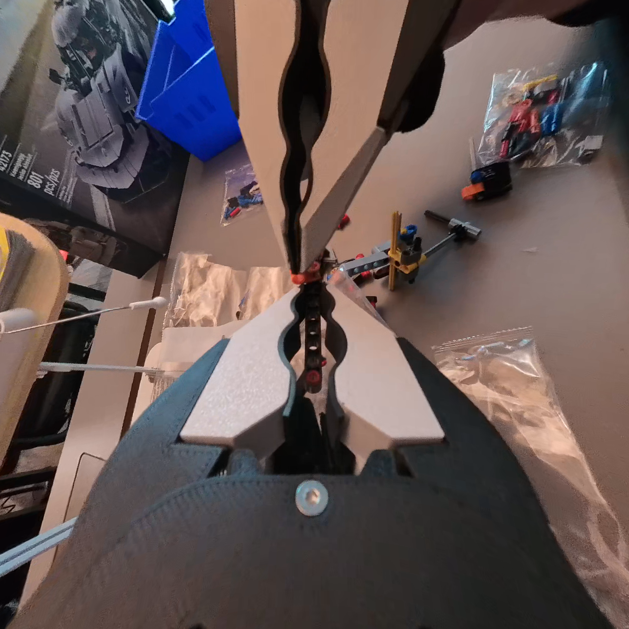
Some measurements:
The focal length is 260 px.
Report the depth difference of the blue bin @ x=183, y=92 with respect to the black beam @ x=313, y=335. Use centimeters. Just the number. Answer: 21.2
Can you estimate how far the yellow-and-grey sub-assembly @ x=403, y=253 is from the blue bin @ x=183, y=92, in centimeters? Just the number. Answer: 35.7
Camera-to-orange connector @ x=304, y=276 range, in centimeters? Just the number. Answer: 13.1
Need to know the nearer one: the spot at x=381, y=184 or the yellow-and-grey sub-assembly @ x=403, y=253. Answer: yellow-and-grey sub-assembly @ x=403, y=253
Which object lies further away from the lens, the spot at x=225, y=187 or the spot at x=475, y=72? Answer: spot at x=225, y=187
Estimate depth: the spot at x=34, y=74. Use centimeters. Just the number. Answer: 30.1
